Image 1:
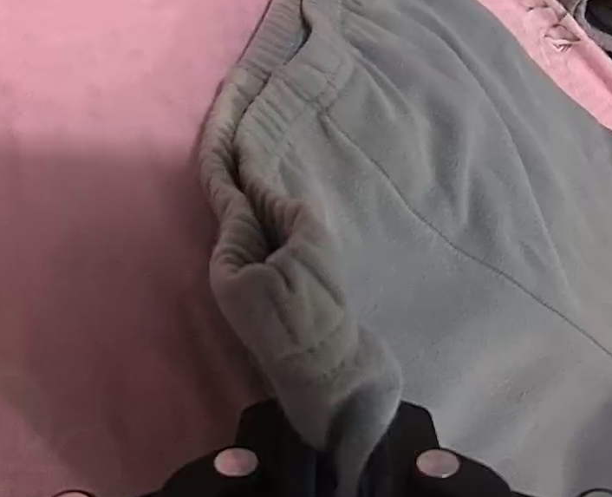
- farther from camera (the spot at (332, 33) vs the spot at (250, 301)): The spot at (332, 33).
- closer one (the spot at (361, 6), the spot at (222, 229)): The spot at (222, 229).
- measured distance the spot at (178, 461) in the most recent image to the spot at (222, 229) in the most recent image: 6.0 cm.
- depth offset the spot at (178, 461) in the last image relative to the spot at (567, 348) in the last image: -8.5 cm.
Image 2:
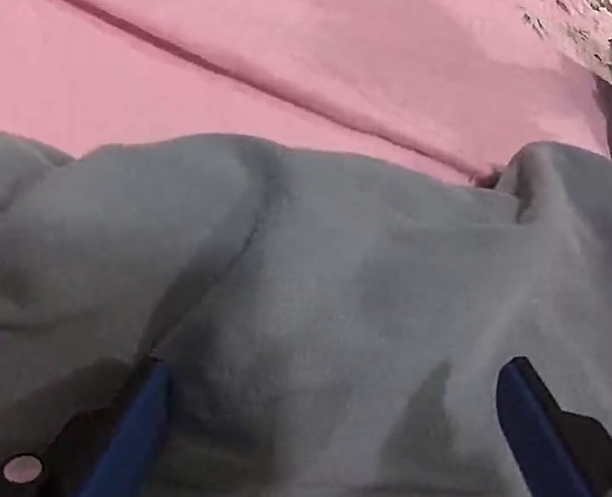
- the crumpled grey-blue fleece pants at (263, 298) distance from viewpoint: 12.5 cm.
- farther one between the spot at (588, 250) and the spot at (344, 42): The spot at (344, 42).
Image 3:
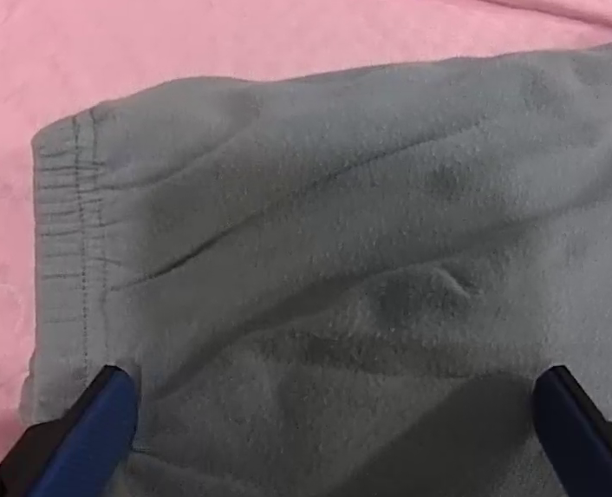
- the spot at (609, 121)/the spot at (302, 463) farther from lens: The spot at (609, 121).
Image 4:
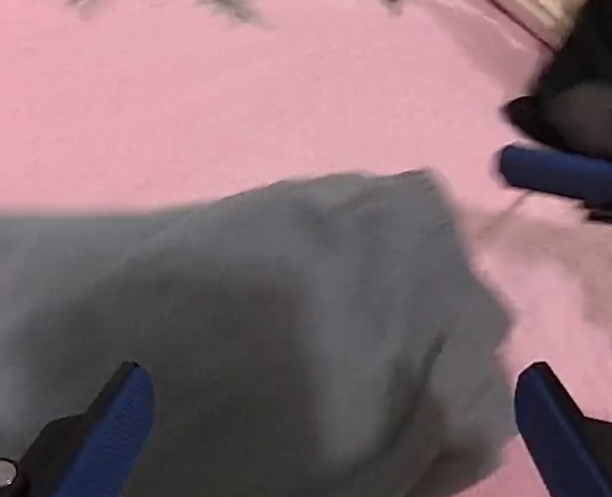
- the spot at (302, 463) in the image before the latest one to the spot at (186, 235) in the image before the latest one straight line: 5.8 cm.
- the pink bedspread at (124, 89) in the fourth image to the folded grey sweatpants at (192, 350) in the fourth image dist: 17.5 cm.
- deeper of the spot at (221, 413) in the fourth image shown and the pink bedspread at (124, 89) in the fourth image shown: The pink bedspread at (124, 89) in the fourth image shown.
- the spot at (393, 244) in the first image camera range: 17.6 cm.
